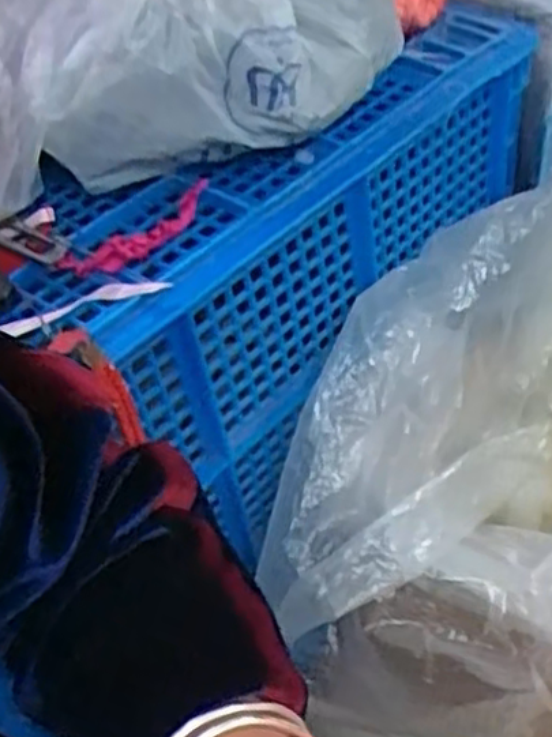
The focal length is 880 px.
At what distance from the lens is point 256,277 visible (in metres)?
0.568

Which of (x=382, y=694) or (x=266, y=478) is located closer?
(x=382, y=694)

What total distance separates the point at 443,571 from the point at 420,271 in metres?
0.212

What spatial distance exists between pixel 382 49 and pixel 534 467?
342 millimetres

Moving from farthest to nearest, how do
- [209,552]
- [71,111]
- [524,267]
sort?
[524,267]
[71,111]
[209,552]

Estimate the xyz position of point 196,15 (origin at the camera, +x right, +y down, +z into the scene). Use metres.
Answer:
(-0.044, -0.200, 0.512)

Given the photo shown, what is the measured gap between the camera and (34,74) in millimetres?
528

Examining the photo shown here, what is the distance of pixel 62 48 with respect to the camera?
1.738 feet

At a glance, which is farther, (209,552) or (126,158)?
(126,158)

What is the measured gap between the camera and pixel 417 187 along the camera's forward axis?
2.168 feet

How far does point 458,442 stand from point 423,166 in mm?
208

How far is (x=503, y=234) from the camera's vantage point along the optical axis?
637mm

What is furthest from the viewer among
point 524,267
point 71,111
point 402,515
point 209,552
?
point 524,267

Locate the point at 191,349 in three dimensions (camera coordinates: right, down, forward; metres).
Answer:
(-0.051, -0.011, 0.543)

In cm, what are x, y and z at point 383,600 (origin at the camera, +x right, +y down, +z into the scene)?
(7.6, 16.2, 60.1)

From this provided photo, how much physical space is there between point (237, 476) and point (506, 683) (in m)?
0.233

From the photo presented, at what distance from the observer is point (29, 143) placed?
54.5 centimetres

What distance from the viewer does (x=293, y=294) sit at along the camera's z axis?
0.602 meters

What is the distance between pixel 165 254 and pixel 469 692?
1.139 feet

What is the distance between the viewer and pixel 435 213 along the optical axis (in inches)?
27.38

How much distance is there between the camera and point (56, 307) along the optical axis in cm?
52.7

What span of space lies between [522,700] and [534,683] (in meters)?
0.017

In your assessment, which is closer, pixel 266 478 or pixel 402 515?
pixel 402 515
